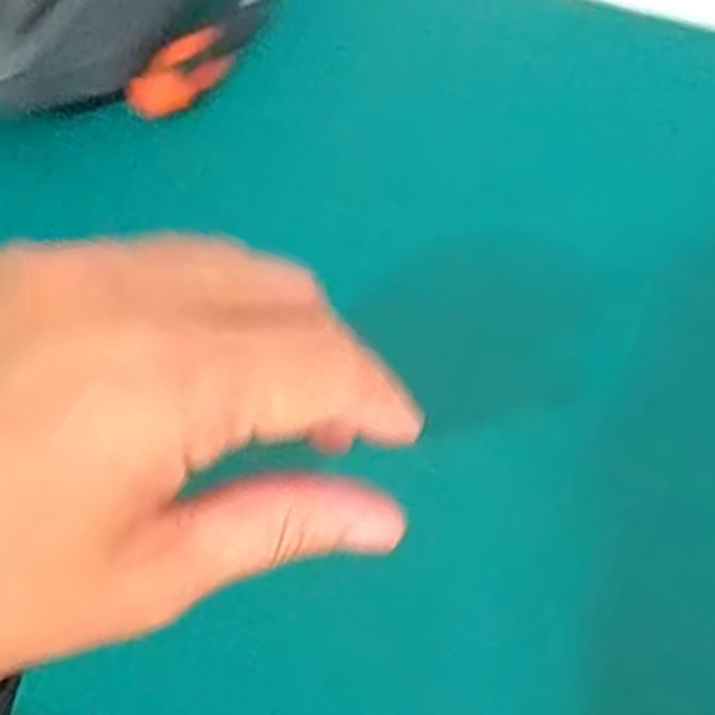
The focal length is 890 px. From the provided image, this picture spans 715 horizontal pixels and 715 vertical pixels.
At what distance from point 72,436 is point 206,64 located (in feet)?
1.185

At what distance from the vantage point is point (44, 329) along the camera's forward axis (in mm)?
143

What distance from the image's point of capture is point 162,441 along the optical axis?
143mm

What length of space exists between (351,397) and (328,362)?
0.011 metres

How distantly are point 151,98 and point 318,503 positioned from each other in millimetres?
329

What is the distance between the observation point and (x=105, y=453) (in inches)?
5.52

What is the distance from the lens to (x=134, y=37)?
17.05 inches

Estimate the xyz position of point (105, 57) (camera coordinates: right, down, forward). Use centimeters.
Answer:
(-11.9, -14.1, 42.8)

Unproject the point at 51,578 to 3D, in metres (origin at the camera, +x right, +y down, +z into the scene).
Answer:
(-0.051, 0.037, 0.148)

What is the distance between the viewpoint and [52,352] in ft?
0.460

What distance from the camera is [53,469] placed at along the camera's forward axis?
0.138 metres

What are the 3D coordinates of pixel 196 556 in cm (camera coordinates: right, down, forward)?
(-3.1, 3.9, 17.2)

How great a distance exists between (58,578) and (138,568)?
0.017 metres

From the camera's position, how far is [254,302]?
0.168 metres

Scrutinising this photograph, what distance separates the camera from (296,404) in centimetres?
16.2

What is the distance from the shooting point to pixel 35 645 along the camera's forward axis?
156mm
